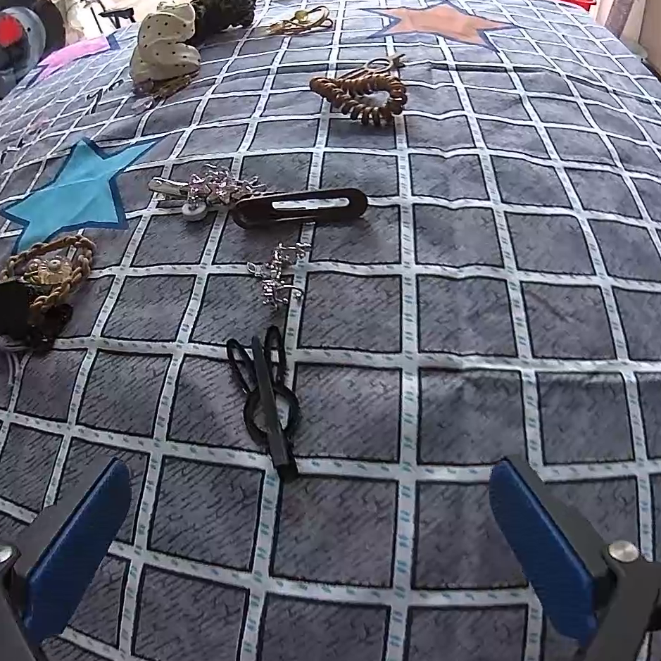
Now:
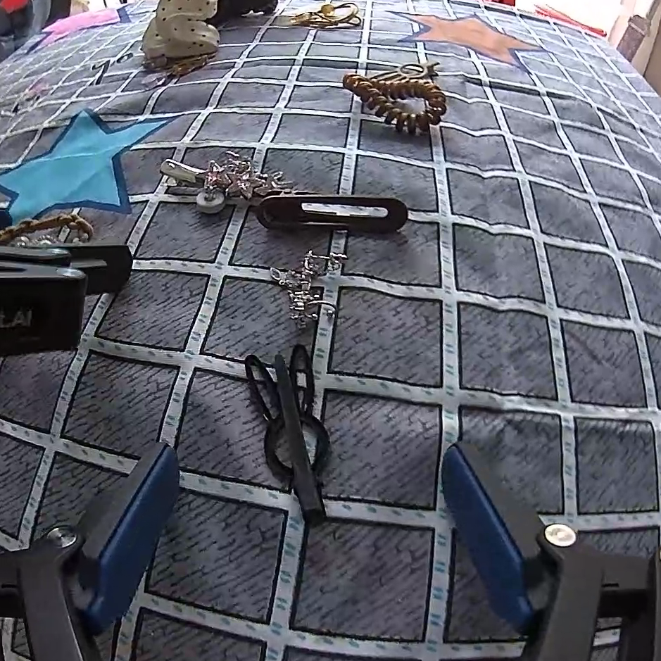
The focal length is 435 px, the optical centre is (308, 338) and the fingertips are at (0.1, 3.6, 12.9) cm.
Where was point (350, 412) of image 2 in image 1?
[318, 380]
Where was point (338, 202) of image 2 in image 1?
[305, 197]
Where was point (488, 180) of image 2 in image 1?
[450, 159]
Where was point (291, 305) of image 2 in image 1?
[263, 292]
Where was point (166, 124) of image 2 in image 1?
[155, 145]
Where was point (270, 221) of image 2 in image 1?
[246, 222]
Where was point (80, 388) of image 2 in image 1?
[90, 381]
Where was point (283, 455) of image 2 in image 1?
[260, 422]
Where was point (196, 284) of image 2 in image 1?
[184, 283]
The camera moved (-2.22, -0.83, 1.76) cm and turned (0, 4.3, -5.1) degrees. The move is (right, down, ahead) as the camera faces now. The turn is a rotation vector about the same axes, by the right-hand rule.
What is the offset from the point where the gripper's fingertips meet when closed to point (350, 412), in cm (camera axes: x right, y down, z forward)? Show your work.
Match in image 1: (318, 380)
Lens distortion: small
With the camera's turn undone = (318, 380) rotated by (0, -4.3, 5.1) degrees = (282, 379)
Disparity in x = 282 - 350 = -68 px
Pixels from centre = 282 - 308 = -26 px
Depth = (focal length × move right - pixels from centre × move ahead) / disparity = (435 × (-2.22) - (-26) × 1.76) / (-68) = (-965.7 - (-45.76)) / (-68) = -919.94 / (-68) = 13.5 cm
Right of the camera = (x - centre x) × depth / focal length = (350 - 308) × 13.5 / 435 = 1.3 cm
Down from the camera = (y - centre y) × depth / focal length = (412 - 338) × 13.5 / 435 = 2.3 cm
From the fingertips = (right, down, depth) - fingertips = (1.3, 2.3, 13.5) - (0.1, 3.6, 12.9) = (1.2, -1.3, 0.6) cm
Between the fingers? maybe
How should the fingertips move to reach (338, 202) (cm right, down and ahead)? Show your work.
Match in image 1: (305, 197)
Lens distortion: small
With the camera's turn undone = (305, 197) rotated by (0, -4.3, 5.1) degrees = (285, 196)
Disparity in x = 285 - 338 = -53 px
Pixels from centre = 285 - 308 = -23 px
Depth = (focal length × move right - pixels from centre × move ahead) / disparity = (435 × (-2.22) - (-23) × 1.76) / (-53) = (-965.7 - (-40.48)) / (-53) = -925.22 / (-53) = 17.5 cm
Right of the camera ≈ 1.3 cm
Down from the camera ≈ -5.7 cm
From the fingertips = (right, down, depth) - fingertips = (1.3, -5.7, 17.5) - (0.1, 3.6, 12.9) = (1.2, -9.3, 4.6) cm
Between the fingers? no
